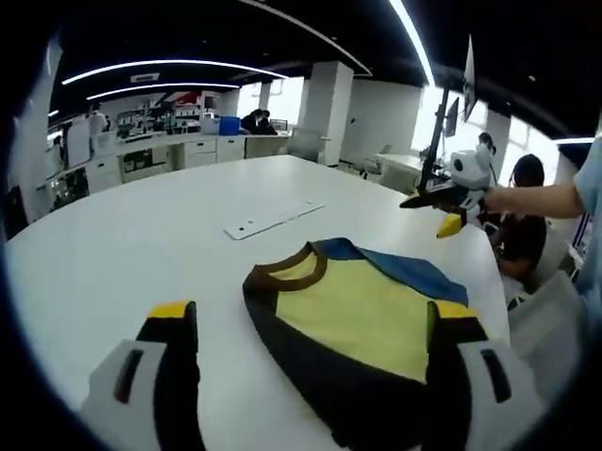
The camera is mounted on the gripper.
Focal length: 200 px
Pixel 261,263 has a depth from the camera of 0.32m.
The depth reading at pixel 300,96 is 4.72m.
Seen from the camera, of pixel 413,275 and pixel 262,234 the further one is pixel 262,234.
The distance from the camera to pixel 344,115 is 4.21m.
